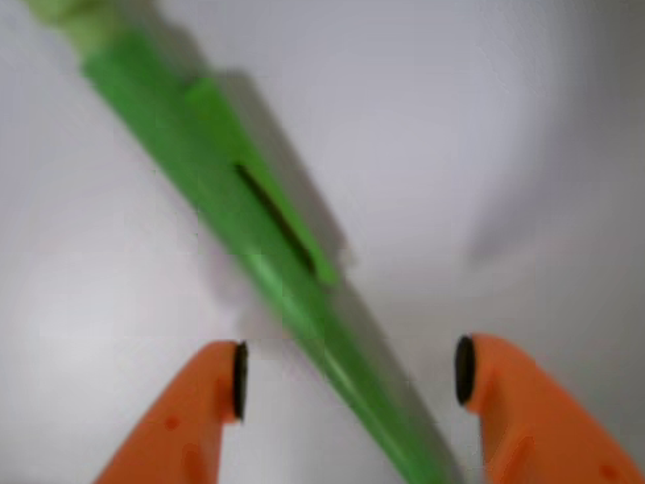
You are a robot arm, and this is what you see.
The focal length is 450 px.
| the slim lime-green pen at (242, 212) depth (from camera) | 5.5 centimeters |
| pixel (70, 120) range from camera | 5.3 centimeters |
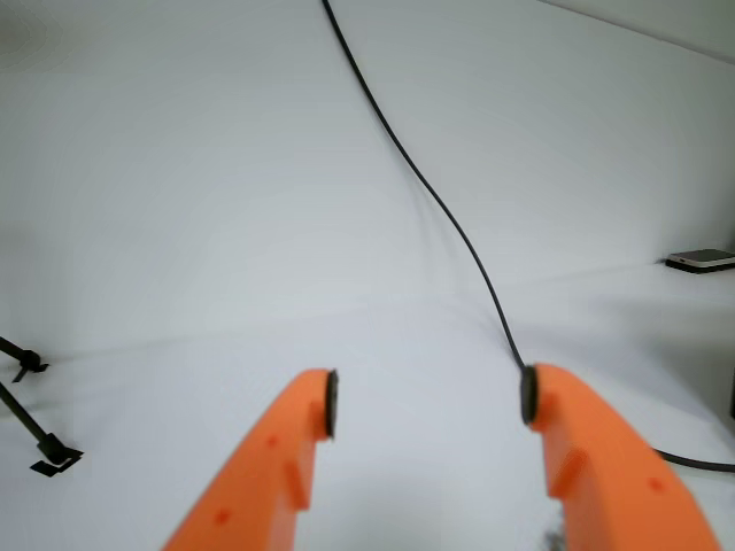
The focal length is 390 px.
| pixel (56, 316) depth (from camera) | 38.5 centimeters |
| pixel (299, 68) range from camera | 42.3 centimeters |
